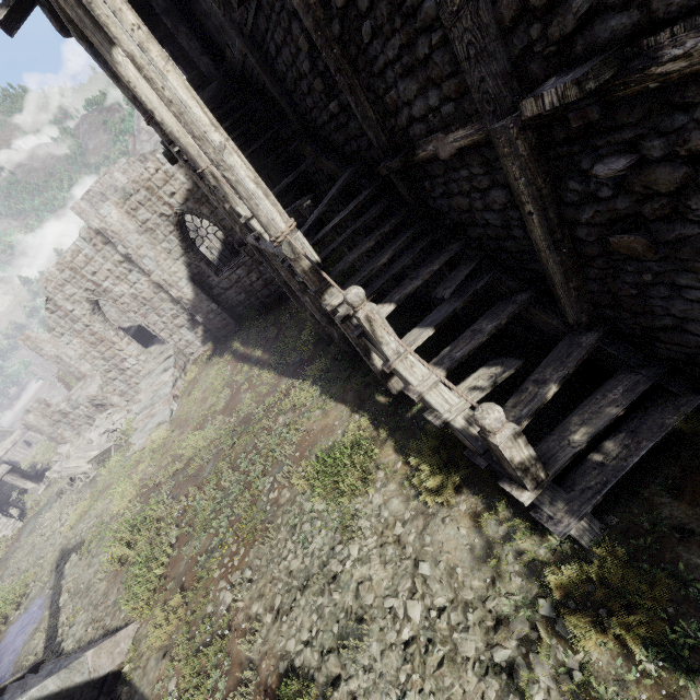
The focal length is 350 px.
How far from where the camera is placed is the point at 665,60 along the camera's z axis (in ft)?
7.06

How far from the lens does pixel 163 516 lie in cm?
970

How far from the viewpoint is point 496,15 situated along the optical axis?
2.82 meters

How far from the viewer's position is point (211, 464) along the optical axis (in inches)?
406

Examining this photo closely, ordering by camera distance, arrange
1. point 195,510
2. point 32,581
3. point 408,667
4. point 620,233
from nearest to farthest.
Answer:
point 620,233 < point 408,667 < point 195,510 < point 32,581

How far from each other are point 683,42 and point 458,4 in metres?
1.67

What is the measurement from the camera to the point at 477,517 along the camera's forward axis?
465cm

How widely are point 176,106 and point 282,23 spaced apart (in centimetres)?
233

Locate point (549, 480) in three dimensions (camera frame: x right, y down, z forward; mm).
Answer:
(2242, 1468, 3932)

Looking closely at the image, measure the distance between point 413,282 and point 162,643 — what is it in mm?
7782

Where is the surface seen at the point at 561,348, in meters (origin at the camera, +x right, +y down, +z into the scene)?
(2.77, -0.02, 4.58)

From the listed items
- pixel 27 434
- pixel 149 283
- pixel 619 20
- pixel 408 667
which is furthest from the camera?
pixel 27 434

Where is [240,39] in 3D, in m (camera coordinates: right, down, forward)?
(-2.01, -5.67, 6.40)

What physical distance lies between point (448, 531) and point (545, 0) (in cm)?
542

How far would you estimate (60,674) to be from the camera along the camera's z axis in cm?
605

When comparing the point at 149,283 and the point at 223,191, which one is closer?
the point at 223,191

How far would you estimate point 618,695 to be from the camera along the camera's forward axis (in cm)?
295

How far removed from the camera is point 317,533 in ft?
20.1

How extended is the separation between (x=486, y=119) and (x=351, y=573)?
598 cm

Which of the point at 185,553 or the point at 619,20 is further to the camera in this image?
the point at 185,553

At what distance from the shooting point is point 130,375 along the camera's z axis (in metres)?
19.7

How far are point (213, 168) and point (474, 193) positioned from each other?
16.2 feet

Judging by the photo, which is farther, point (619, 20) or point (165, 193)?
point (165, 193)
